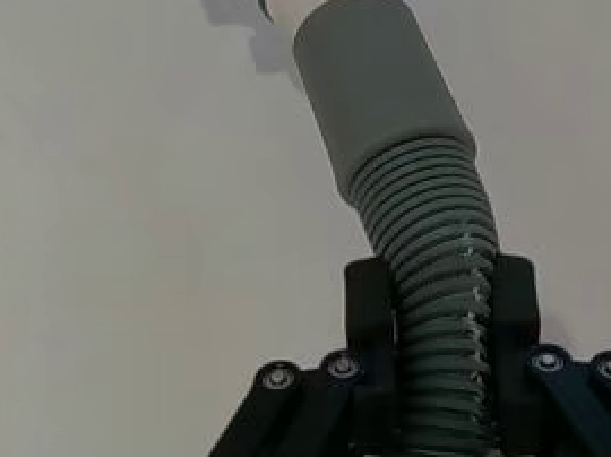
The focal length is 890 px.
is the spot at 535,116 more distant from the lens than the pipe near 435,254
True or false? True.
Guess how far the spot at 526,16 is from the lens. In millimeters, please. Approximately 371 millimeters.
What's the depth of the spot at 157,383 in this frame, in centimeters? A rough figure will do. Approximately 25 centimeters.
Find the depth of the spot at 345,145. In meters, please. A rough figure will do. Approximately 0.18 meters.
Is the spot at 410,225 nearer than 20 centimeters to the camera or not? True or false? True.
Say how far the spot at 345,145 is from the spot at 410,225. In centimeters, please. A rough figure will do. Approximately 2 centimeters.
